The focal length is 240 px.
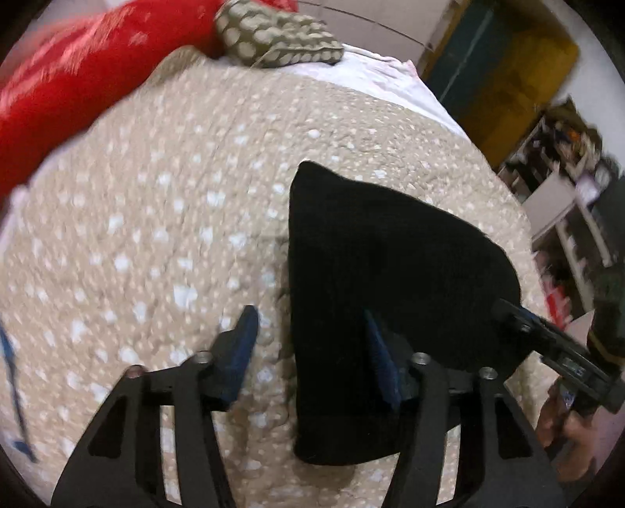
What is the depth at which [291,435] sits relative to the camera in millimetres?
119

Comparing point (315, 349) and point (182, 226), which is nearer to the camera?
point (315, 349)

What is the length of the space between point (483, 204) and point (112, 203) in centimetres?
51.2

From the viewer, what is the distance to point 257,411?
12.3 cm

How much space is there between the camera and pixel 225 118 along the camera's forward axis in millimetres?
263

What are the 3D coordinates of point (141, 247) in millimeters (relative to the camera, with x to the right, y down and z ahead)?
(-127, -6, 151)

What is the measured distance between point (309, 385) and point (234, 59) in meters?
0.593

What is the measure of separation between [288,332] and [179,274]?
85mm

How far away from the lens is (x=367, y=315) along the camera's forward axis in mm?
112

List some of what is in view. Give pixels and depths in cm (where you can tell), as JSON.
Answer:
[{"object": "black pants", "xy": [383, 281], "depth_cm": 13.1}, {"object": "beige spotted quilt", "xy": [164, 219], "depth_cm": 17.0}, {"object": "yellow door", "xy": [520, 74]}]

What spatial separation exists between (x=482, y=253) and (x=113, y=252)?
0.308 metres

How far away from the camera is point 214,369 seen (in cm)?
7.2

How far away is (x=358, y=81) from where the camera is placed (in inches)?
20.51

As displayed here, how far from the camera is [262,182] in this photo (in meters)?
0.220

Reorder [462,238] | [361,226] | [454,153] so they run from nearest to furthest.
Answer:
[361,226], [462,238], [454,153]

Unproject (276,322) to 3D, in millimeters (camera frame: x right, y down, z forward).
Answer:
(-22, 44, 153)

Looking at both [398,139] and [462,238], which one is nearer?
[462,238]

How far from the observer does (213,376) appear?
7.0 cm
